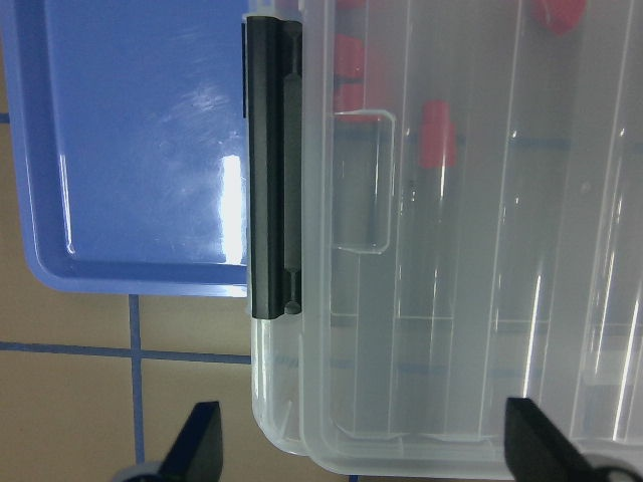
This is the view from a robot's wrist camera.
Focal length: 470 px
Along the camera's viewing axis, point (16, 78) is 40 centimeters out.
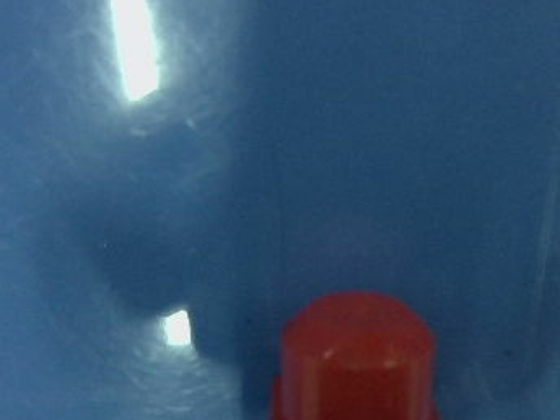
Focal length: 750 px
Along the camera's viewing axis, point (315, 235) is 14 centimeters out.
